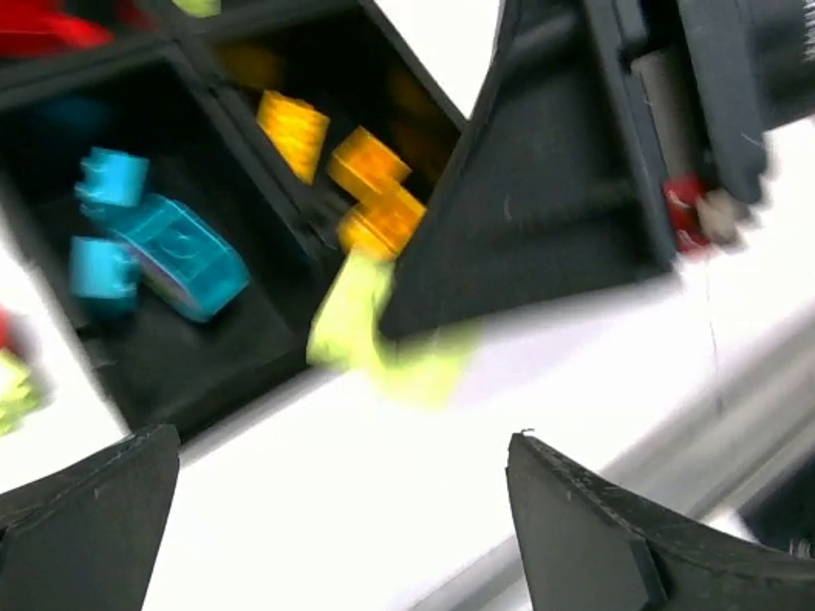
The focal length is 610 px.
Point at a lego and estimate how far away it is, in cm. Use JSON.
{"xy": [104, 271], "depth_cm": 30.3}
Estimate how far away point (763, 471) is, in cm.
41.8
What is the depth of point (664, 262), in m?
0.141
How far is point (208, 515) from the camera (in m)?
0.313
